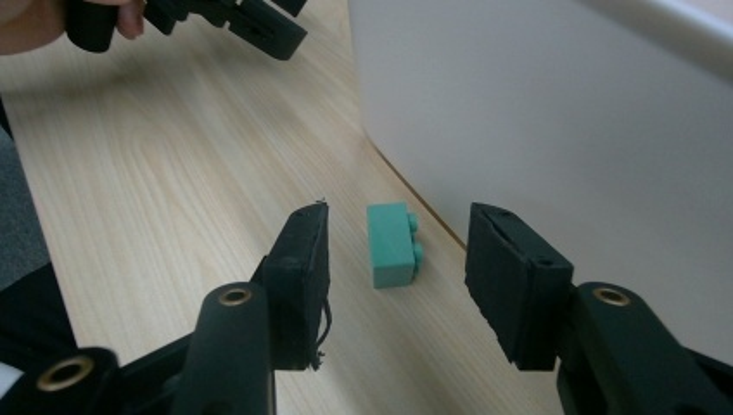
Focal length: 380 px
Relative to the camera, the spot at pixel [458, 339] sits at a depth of 0.177 m.
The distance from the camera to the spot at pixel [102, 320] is 0.187 m.
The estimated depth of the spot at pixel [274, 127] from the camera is 0.247 m.
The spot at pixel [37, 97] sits 0.268 m from the camera.
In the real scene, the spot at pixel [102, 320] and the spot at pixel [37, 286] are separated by 0.149 m, point to point.
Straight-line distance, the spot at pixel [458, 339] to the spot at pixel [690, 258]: 0.108 m.
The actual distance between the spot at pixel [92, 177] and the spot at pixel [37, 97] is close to 0.097 m.
